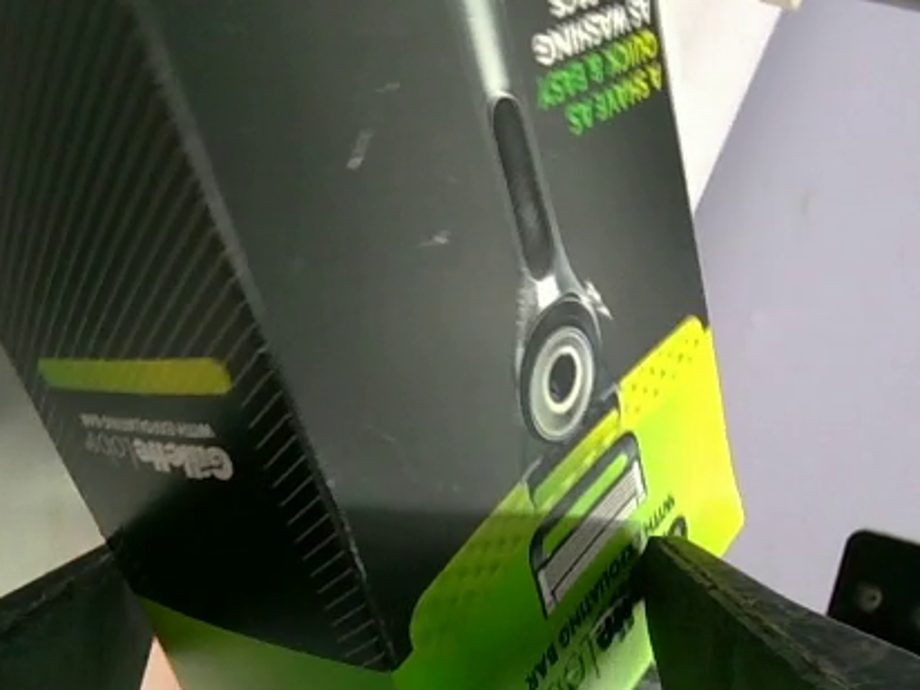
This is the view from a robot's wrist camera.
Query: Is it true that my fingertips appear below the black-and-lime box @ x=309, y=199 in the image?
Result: yes
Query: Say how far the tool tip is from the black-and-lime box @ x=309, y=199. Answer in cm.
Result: about 7.6 cm
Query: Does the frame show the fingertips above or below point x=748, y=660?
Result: above
